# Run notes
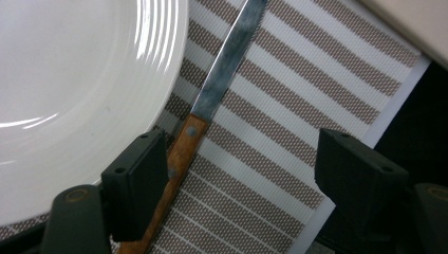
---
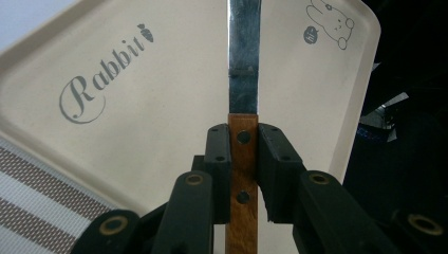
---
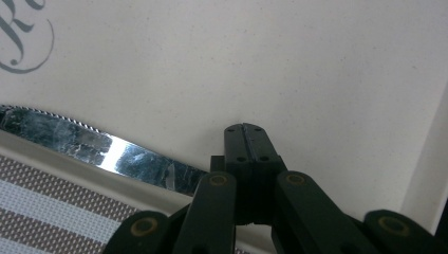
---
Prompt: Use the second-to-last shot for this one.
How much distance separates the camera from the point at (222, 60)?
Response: The camera is 8.7 in from the point at (222, 60).

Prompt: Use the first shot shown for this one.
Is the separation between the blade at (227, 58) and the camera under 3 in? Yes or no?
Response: No.

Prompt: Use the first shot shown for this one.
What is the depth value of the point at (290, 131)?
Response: 6.2 in.

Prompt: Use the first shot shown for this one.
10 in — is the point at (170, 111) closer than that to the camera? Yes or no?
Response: Yes.

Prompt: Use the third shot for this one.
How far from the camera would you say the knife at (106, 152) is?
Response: 4.2 in from the camera.

